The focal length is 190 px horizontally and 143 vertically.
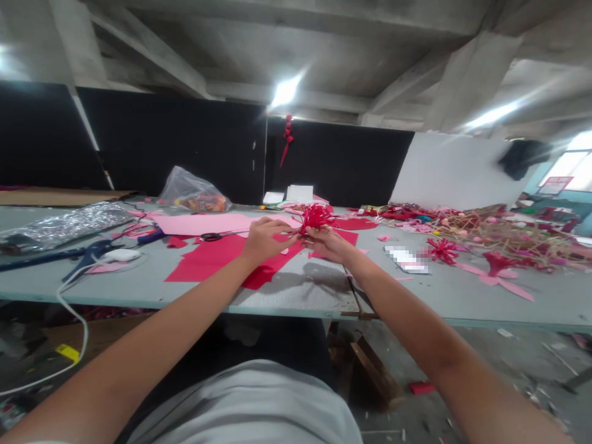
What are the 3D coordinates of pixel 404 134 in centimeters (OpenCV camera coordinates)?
(59.5, -63.7, 104.2)

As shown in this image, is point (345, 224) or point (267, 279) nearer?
point (267, 279)

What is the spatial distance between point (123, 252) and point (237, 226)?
0.320m

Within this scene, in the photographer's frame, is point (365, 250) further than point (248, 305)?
Yes

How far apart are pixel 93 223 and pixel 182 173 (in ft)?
1.239

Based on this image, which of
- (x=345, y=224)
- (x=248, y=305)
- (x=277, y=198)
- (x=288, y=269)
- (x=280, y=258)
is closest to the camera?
(x=248, y=305)

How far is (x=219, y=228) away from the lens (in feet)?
2.228

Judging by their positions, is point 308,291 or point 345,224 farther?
point 345,224

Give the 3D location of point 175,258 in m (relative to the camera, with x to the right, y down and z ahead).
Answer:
(-0.296, 0.121, 0.486)

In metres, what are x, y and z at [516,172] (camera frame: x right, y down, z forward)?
(1.312, -0.394, 1.099)

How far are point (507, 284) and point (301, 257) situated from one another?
539 mm

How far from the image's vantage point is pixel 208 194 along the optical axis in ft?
2.825

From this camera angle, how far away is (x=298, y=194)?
1118mm

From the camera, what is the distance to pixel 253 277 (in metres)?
0.429

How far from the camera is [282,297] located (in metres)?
0.370

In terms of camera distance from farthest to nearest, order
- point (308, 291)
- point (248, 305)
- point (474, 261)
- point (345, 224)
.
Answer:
point (345, 224), point (474, 261), point (308, 291), point (248, 305)

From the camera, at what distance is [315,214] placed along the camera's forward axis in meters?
0.443

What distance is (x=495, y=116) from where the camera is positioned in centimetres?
242.2

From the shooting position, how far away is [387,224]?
0.910 metres

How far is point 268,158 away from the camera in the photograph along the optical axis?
118.3 centimetres

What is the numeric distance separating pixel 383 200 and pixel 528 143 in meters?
0.807

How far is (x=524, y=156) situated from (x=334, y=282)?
1.471m

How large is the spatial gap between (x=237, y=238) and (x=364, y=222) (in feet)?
1.995
